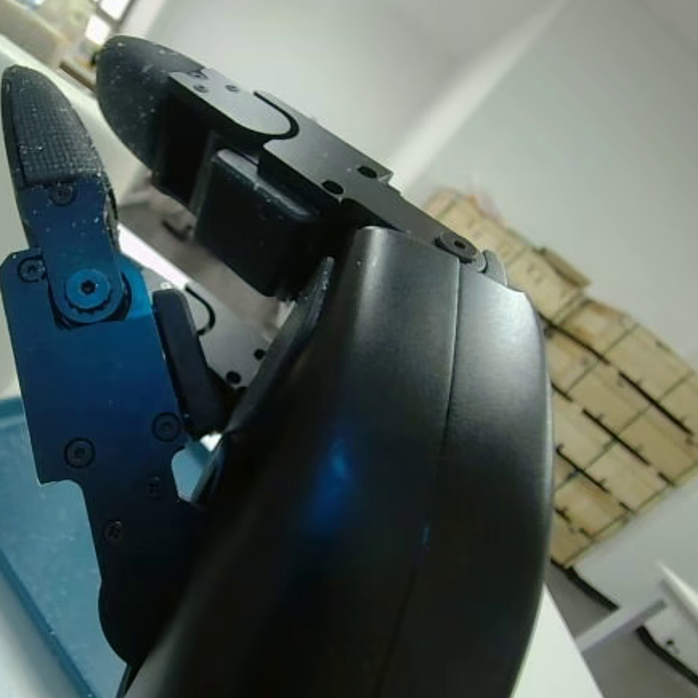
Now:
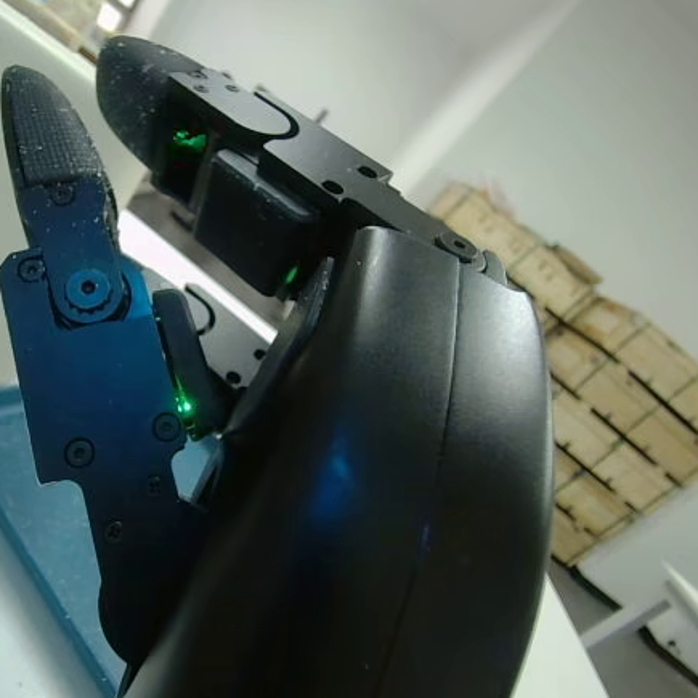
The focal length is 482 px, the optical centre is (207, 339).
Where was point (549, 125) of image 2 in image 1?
[535, 130]
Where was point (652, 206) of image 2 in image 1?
[638, 208]
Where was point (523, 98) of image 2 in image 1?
[509, 104]
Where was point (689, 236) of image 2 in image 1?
[675, 237]
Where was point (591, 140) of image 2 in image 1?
[576, 144]
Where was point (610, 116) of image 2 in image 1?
[595, 120]
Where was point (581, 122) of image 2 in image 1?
[567, 127]
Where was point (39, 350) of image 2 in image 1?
on the gripper
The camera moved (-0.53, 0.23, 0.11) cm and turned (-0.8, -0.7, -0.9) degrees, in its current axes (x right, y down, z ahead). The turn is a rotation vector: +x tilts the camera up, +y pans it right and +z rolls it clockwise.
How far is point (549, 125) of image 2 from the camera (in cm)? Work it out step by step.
Match in image 1: (535, 130)
Lens distortion: small
Without the rotation = (535, 130) rotated by (0.8, 0.7, 0.9) degrees = (549, 125)
Shift in x = 549 - 549 = 0 px, too small to triangulate
Estimated depth: about 274.1 cm
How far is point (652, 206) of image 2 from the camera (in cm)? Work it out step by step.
Match in image 1: (638, 208)
Lens distortion: too large to triangulate
Estimated depth: about 260.8 cm
